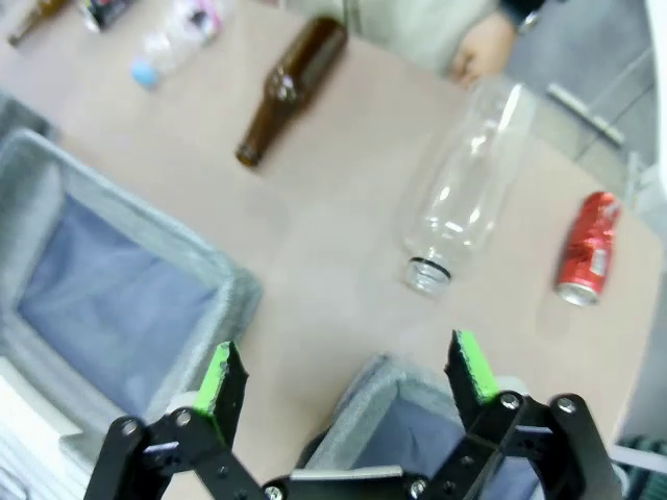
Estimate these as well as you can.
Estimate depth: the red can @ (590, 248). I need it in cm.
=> ~33.2 cm
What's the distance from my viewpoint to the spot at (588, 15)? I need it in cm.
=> ~150.1 cm
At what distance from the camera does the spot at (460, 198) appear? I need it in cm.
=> ~38.0 cm
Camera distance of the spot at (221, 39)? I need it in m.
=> ~0.404 m
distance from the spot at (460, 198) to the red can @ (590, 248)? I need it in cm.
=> ~15.2 cm
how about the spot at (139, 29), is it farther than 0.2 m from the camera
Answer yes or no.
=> yes
